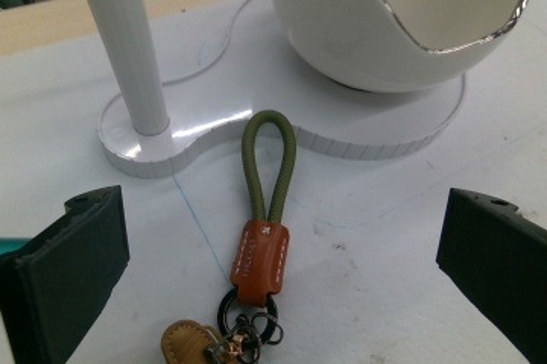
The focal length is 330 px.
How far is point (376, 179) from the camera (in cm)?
19.4
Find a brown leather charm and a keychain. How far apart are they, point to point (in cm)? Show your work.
Brown leather charm: at (259, 263), depth: about 15.1 cm
Keychain: at (193, 345), depth: about 13.1 cm
Offset in the image plane: about 3.9 cm
Depth offset = 15.1 - 13.1 = 2.0 cm
Total distance = sqrt(offset in the image plane^2 + depth offset^2) = sqrt(3.9^2 + 2.0^2) = 4.4 cm
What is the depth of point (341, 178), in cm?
19.2
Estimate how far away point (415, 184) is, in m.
0.195
